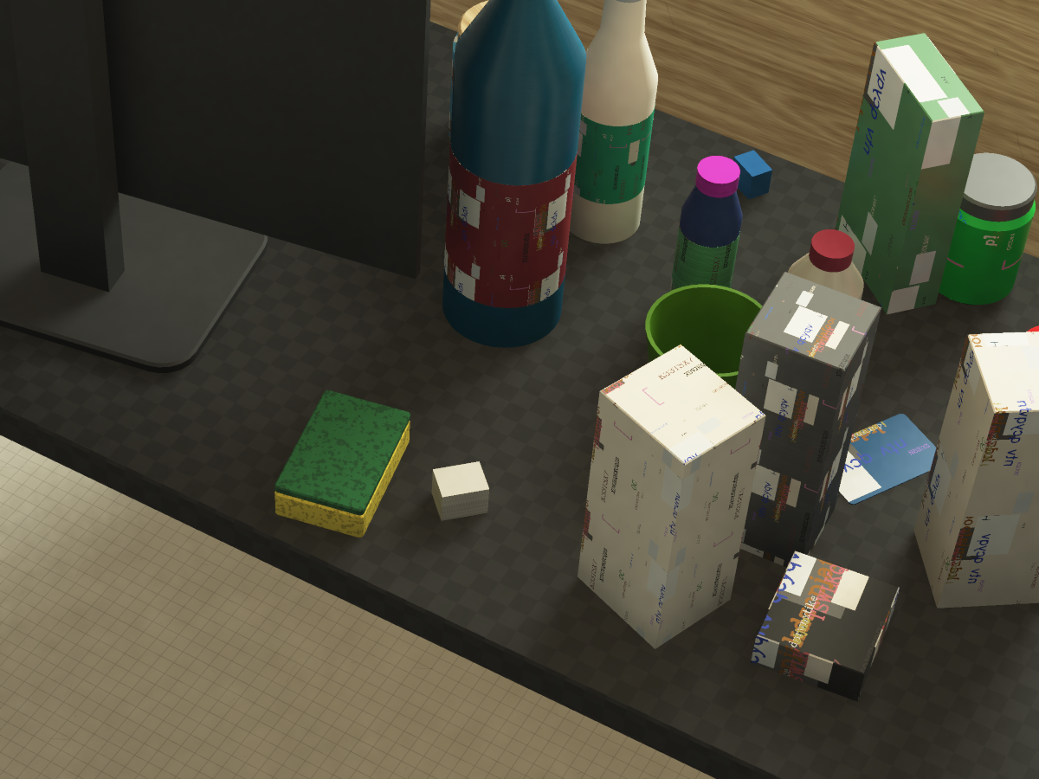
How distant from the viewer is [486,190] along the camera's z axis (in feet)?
5.288

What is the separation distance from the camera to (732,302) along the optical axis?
1.659 meters

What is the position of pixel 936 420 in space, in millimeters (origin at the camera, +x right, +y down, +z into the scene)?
(297, 22, 1689)

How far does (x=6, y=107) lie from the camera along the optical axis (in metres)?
1.661

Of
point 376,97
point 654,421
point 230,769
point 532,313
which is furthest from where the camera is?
point 230,769

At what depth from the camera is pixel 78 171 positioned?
164.1cm

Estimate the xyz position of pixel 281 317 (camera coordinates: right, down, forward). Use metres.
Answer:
(-0.173, -0.053, 1.723)

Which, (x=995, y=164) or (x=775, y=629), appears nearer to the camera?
(x=775, y=629)

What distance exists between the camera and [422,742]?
2.467 metres

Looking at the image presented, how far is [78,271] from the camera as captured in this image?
1.712 m

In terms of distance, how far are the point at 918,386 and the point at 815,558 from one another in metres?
0.216

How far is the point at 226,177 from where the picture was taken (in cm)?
163.2

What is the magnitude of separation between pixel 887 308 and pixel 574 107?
1.054 feet

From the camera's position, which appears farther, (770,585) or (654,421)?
(770,585)

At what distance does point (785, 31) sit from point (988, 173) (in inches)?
19.72

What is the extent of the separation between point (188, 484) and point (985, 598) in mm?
539

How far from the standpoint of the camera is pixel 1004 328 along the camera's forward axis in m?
1.760

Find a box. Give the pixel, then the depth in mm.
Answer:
(825, 626), 1514 mm
